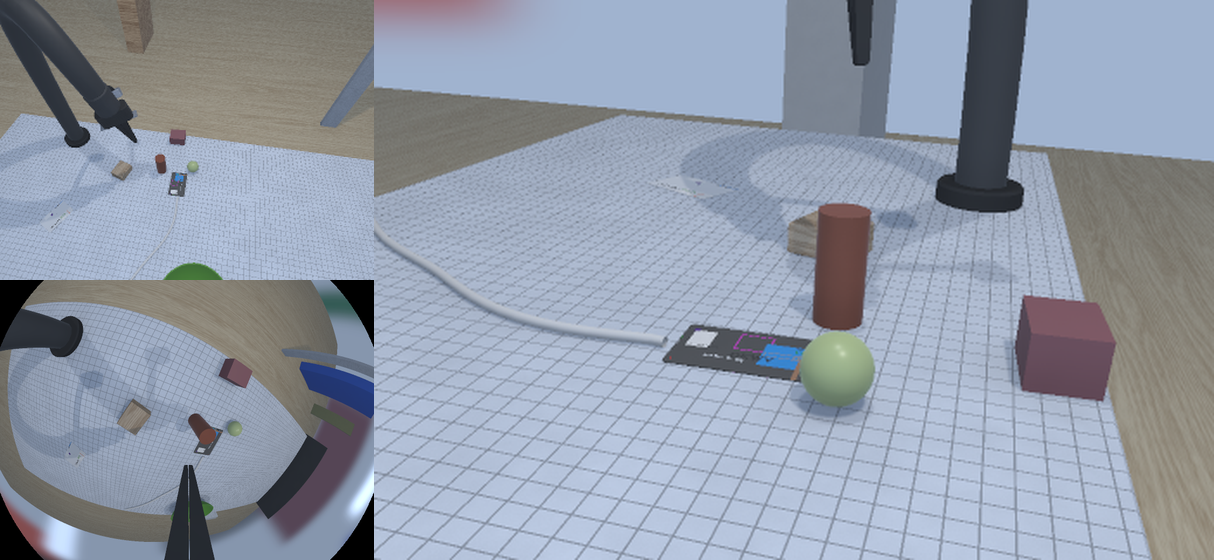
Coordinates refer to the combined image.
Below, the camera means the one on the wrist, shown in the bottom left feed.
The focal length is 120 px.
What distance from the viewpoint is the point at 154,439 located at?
28.3 centimetres

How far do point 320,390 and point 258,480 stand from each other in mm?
2096

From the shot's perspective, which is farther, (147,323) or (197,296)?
(197,296)

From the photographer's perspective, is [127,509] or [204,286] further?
[204,286]

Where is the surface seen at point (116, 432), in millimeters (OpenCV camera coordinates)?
(-158, 27, 251)

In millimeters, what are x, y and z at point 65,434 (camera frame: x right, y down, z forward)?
(-313, 37, 210)

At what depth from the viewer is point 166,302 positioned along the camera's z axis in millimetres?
628

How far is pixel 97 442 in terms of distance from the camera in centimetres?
24.6

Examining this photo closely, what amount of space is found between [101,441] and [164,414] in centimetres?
16.9

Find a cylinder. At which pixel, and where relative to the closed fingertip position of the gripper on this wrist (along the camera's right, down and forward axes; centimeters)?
[202, 429], offset (2.5, -3.4, 9.5)

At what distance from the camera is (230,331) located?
83.5 centimetres

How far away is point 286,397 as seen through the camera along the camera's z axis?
52.21 inches

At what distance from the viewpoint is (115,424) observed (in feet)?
0.800

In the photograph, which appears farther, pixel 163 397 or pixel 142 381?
pixel 163 397

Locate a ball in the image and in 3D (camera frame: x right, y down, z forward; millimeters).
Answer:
(234, 429), at (116, 22, 290)

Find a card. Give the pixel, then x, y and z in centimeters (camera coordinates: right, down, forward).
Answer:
(208, 447), at (6.0, 7.7, 33.5)

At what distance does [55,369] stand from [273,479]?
1133 mm

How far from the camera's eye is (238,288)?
0.639m

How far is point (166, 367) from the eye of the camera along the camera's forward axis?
0.226m

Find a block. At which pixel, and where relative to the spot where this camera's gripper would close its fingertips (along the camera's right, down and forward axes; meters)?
(134, 417), offset (-0.102, -0.055, 0.096)

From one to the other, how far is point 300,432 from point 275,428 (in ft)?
1.100
